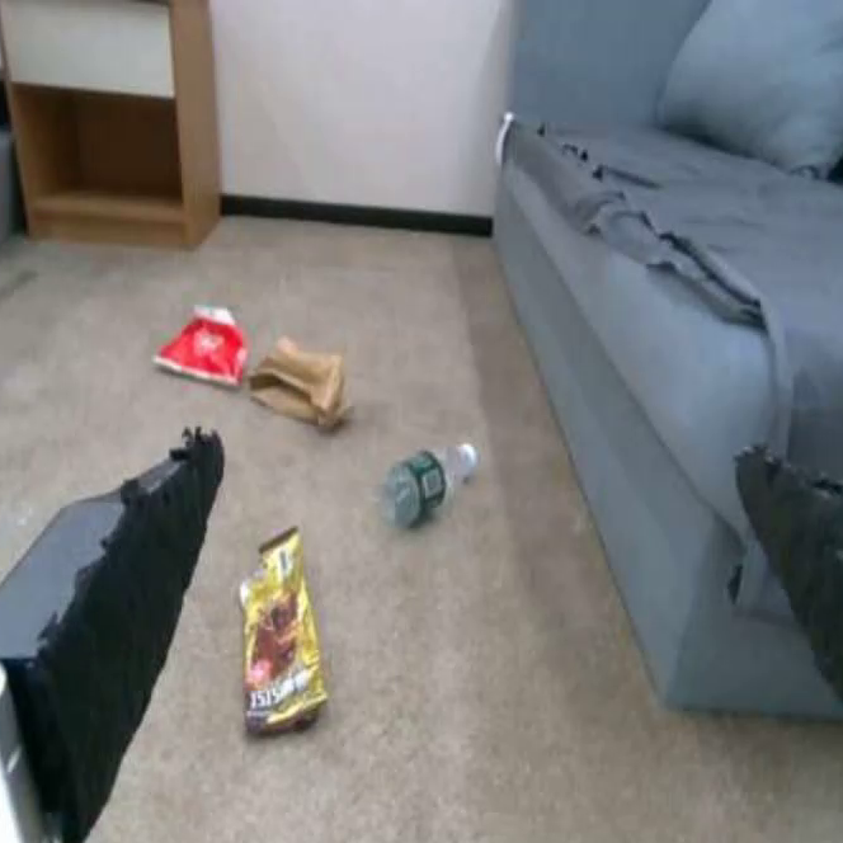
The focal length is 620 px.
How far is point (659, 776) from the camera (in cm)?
56.5
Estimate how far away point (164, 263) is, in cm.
147.1
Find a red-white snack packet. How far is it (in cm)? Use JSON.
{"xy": [205, 347], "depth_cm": 105.3}
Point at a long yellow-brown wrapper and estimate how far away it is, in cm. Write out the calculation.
Position in the image: (281, 634)
Edges: (263, 545), (289, 729)
Apparent size = √((289 − 263)² + (729 − 545)²) = 186 px
Physical size ≈ 19.9 cm
Distance from the camera = focal length × physical size ÷ apparent size = 620 × 19.9 ÷ 186 = 66.3 cm
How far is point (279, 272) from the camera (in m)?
1.50
